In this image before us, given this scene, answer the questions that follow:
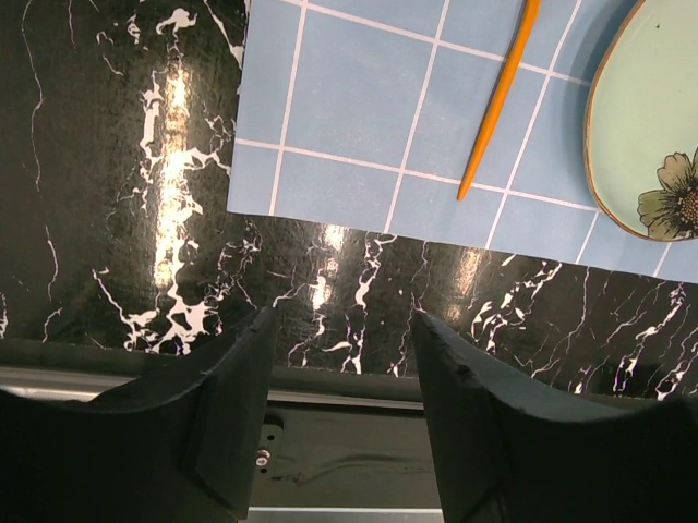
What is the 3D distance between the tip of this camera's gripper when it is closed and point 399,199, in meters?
0.17

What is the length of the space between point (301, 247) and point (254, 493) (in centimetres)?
24.8

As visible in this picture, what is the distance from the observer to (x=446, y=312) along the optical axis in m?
0.35

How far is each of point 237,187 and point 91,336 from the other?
15.7 centimetres

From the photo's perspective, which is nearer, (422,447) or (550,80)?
(550,80)

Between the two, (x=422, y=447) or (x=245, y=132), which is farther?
(x=422, y=447)

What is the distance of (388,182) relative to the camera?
0.968ft

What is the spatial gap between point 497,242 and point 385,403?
0.17 m

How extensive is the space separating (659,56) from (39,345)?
0.47 m

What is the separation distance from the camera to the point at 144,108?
0.827 ft

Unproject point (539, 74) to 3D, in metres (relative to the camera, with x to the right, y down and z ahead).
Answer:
(0.125, -0.127, 0.280)

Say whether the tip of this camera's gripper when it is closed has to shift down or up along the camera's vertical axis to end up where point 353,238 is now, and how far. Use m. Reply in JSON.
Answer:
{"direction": "up", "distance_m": 0.039}

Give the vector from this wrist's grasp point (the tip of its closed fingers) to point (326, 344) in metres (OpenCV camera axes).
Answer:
(-0.018, 0.045, 0.195)

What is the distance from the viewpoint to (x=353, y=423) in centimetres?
38.3

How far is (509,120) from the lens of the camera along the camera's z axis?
0.29m

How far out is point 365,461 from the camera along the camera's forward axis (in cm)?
40.3

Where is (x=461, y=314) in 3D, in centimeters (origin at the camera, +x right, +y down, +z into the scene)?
(9.2, 4.1, 35.4)

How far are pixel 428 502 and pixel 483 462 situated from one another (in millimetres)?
425

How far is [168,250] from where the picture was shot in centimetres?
29.1

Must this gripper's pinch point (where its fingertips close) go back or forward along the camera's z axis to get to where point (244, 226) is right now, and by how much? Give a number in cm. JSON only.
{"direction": "forward", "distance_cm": 14.3}

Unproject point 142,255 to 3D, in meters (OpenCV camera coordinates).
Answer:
(-0.142, -0.007, 0.289)

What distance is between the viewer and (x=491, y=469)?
2.90 inches

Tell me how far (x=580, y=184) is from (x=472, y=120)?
4.12 inches

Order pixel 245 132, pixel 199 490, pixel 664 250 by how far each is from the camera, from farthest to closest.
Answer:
pixel 664 250, pixel 245 132, pixel 199 490

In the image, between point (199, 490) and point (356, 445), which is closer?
point (199, 490)

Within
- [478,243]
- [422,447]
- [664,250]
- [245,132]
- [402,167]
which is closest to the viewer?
[245,132]

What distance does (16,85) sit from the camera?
0.24 metres
